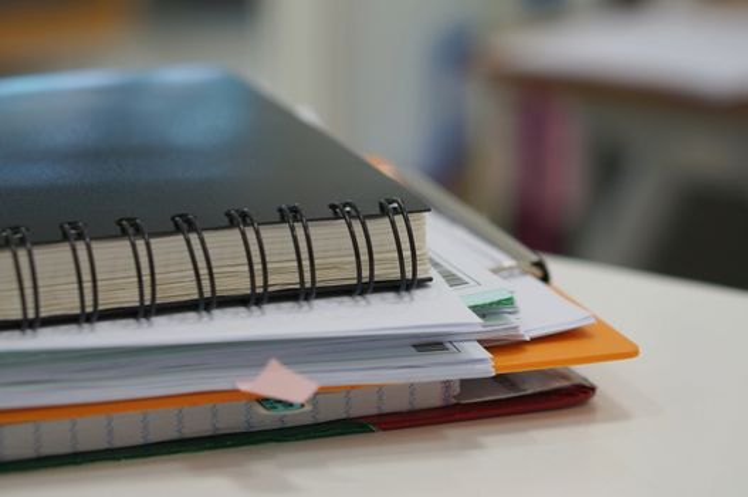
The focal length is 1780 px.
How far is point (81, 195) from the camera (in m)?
0.385
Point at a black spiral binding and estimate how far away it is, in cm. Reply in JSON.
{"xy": [73, 240], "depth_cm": 35.8}
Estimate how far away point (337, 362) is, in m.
0.368
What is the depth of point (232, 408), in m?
0.374
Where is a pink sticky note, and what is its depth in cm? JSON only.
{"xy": [280, 384], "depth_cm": 35.9}
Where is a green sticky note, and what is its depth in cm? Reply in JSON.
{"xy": [488, 300], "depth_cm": 38.6}
